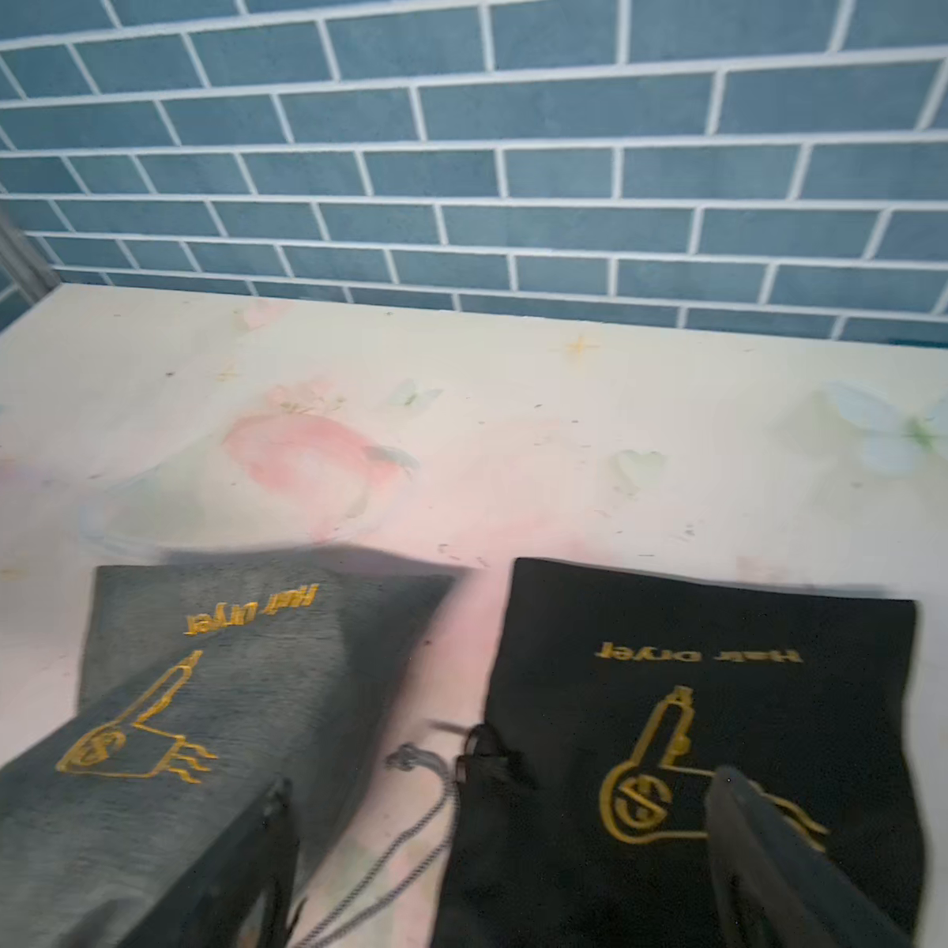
Of the grey pouch at pixel (186, 738) and the black pouch at pixel (668, 738), the one with less distance to the fingertips is the black pouch.
